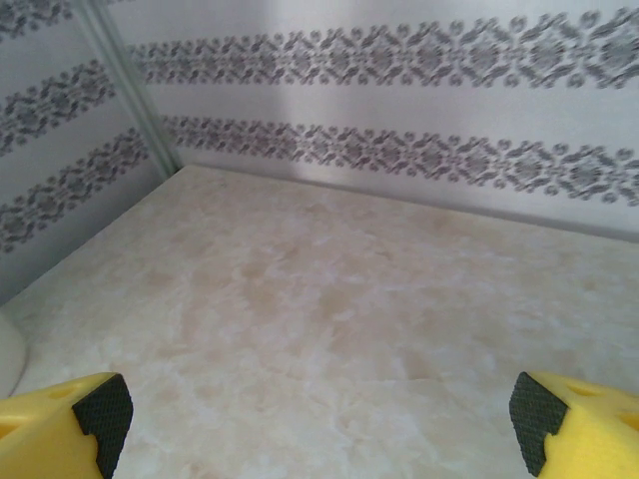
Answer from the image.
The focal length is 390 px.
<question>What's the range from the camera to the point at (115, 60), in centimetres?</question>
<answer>70.7</answer>
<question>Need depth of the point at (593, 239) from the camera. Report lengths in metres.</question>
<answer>0.458</answer>
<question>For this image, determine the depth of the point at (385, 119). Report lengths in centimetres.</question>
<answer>53.1</answer>
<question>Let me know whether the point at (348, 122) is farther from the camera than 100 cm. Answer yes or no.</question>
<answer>No</answer>
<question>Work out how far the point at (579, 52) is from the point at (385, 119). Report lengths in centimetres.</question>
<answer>22.5</answer>
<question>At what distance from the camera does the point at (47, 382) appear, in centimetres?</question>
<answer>46.6</answer>
